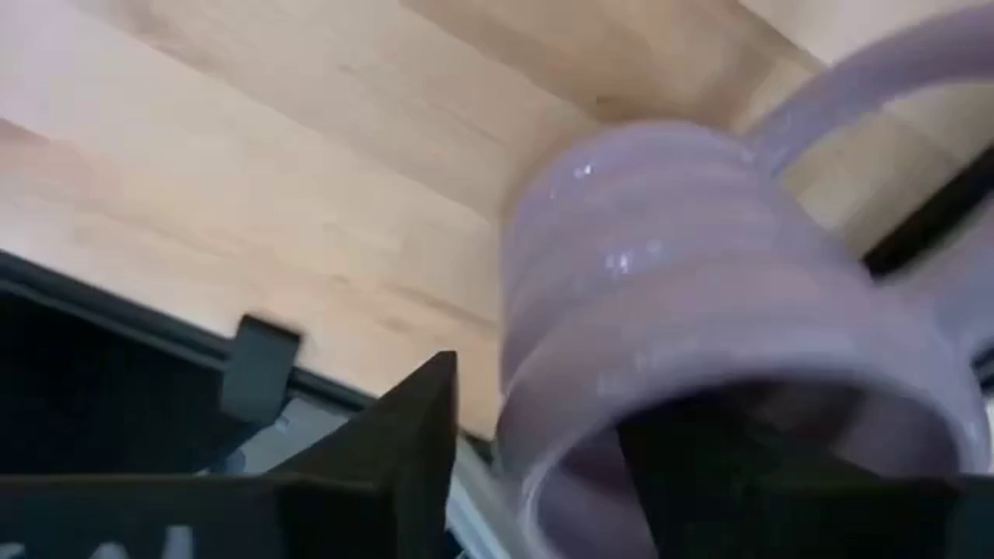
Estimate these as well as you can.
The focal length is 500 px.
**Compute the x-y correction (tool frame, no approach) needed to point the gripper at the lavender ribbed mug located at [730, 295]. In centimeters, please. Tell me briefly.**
2 centimeters to the right and 3 centimeters up, roughly.

